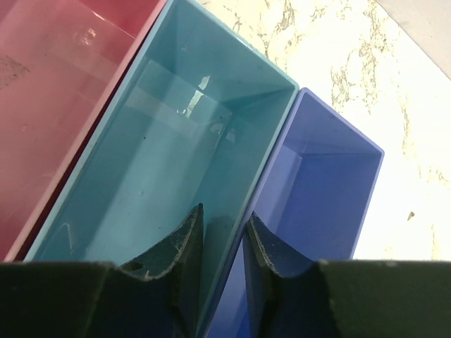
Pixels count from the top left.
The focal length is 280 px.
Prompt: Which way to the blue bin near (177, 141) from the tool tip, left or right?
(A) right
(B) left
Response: (B) left

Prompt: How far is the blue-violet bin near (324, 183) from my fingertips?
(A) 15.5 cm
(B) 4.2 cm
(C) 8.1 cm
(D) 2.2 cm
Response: (C) 8.1 cm

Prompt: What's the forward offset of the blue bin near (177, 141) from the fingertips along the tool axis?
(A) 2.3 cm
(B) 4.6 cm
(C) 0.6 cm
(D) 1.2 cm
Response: (B) 4.6 cm

